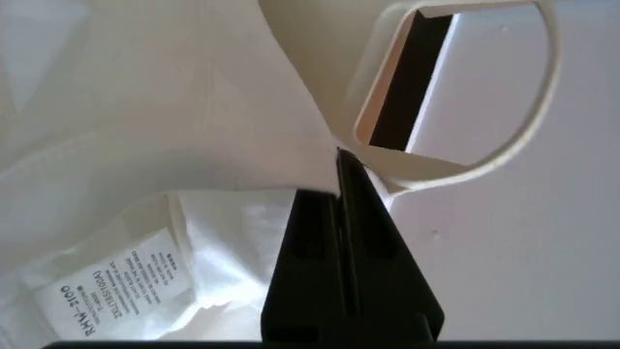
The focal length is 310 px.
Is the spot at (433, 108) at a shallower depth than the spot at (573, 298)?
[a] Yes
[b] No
b

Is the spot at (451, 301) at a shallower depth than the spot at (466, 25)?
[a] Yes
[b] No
a

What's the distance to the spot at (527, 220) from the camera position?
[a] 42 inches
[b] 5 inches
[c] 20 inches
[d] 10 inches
c

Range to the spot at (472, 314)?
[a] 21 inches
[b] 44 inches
a

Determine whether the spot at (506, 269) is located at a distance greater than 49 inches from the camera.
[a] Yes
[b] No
b

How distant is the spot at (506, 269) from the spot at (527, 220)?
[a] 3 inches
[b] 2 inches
a

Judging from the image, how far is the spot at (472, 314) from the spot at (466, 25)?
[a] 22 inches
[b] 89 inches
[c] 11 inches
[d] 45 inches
a

